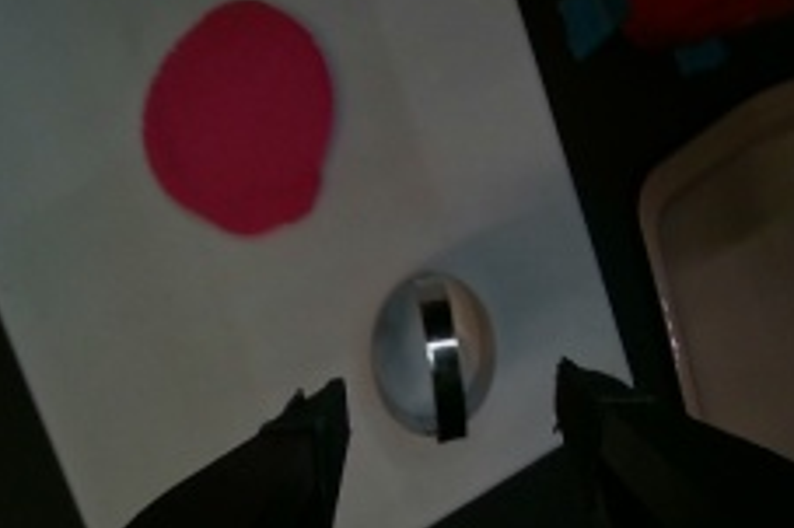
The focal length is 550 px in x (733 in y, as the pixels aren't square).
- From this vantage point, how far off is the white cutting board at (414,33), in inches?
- approximately 10.4 inches
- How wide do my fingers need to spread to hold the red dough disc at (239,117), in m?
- approximately 0.086 meters
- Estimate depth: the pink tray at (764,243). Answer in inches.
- approximately 11.2 inches
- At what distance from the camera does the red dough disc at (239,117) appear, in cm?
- approximately 25.4 centimeters
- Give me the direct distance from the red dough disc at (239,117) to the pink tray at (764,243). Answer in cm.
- approximately 26.9 centimeters
